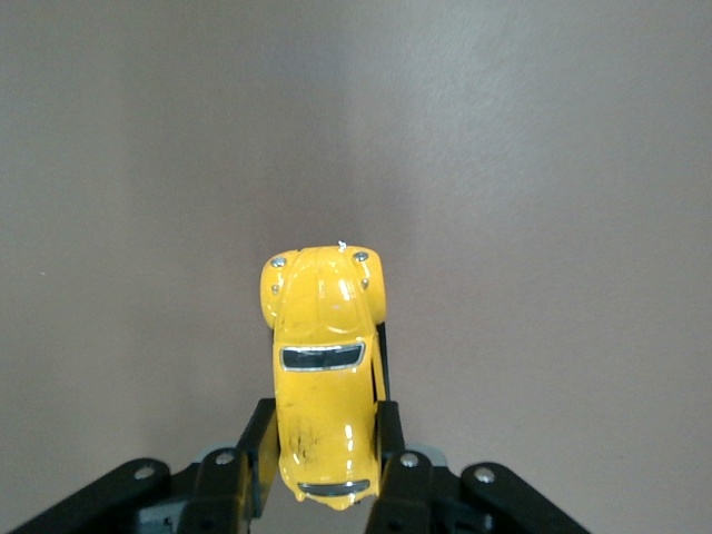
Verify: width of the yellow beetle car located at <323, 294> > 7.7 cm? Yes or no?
no

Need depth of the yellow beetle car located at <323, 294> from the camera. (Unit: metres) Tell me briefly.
Along the camera's viewing axis, the yellow beetle car located at <323, 294> is 0.148 m out.

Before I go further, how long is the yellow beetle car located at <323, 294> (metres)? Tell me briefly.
The actual length of the yellow beetle car located at <323, 294> is close to 0.092 m.

